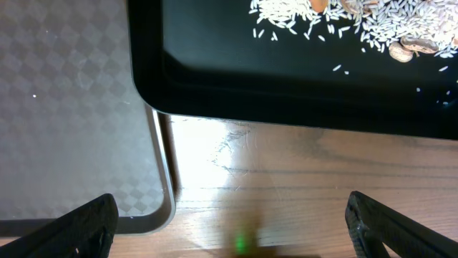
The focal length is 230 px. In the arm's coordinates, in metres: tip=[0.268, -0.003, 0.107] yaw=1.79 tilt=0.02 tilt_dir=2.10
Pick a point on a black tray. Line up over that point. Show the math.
Black tray: at (212, 72)
Spot straight below the gripper: (225, 111)
Error right in the picture ≈ -0.011 m
Error up in the picture ≈ 0.034 m
Picture right, in the arm's axes = (cos(yaw), sin(yaw)) = (cos(1.79), sin(1.79)) = (-0.217, 0.976)
Picture up, in the arm's axes = (-sin(yaw), cos(yaw)) = (-0.976, -0.217)
Move = error right * picture right + error up * picture up = -0.011 * (-0.217, 0.976) + 0.034 * (-0.976, -0.217) = (-0.031, -0.018) m
Target = tip + move = (0.268, -0.003) + (-0.031, -0.018) = (0.237, -0.021) m
Length of the move = sqrt((-0.031)^2 + (-0.018)^2) = 0.036 m
Lined up already (within 0.02 m)? 0.036 >= 0.02, so no
